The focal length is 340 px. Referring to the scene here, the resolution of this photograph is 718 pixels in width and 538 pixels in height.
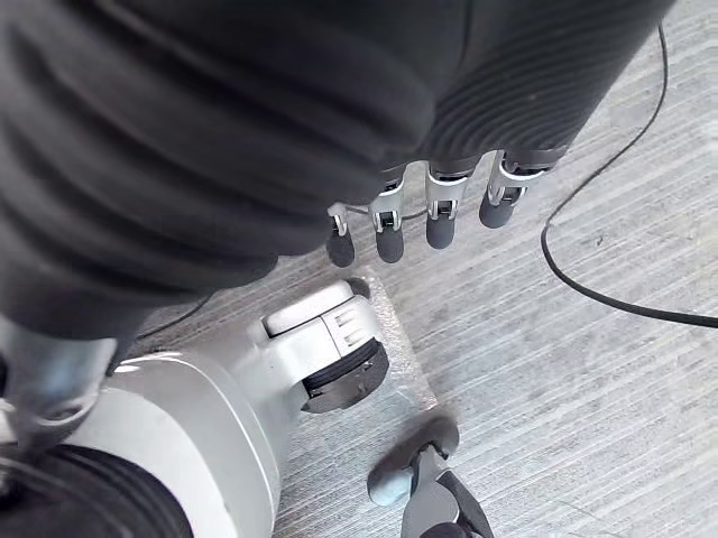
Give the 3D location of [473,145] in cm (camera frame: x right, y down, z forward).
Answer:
(3.5, -3.9, 9.6)

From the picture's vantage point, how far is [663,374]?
24.62 inches

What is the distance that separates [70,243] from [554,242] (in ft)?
2.263

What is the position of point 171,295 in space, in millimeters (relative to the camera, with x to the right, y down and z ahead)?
(-40, 3, 76)

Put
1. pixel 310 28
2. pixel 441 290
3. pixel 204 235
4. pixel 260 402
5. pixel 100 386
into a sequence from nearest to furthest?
pixel 310 28 < pixel 204 235 < pixel 100 386 < pixel 260 402 < pixel 441 290

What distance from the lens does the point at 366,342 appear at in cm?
26.0

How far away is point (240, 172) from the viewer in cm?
5.7

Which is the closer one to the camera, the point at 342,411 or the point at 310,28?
the point at 310,28

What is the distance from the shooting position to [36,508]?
77 mm

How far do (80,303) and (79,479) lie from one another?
5.1cm

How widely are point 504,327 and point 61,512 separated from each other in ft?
2.092

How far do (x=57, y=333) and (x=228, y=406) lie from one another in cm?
7.2

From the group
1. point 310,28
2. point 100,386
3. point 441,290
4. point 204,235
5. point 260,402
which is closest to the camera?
point 310,28

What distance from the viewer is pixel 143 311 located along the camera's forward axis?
0.080 meters

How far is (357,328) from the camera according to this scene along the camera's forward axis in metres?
0.256

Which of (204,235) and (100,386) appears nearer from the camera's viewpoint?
(204,235)

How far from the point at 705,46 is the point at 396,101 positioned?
3.040 ft

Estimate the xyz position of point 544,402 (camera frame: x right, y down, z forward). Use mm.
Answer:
(357, 221, 622)

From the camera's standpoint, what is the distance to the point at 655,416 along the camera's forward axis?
630mm

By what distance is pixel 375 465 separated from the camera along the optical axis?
0.623 m

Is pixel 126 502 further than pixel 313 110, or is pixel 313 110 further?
pixel 126 502

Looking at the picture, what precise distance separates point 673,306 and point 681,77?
0.416 m

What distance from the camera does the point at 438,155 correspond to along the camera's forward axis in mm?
102
